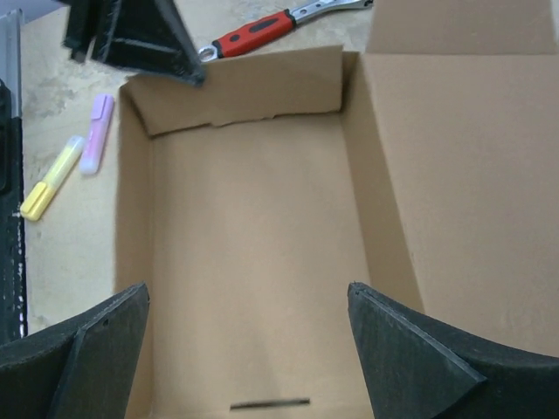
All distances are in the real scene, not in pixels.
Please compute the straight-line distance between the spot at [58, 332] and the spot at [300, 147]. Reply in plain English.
About 0.305 meters apart.

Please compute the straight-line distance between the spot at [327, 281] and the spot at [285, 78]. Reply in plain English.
About 0.179 meters apart.

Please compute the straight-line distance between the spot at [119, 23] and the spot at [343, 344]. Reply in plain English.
About 0.294 meters apart.

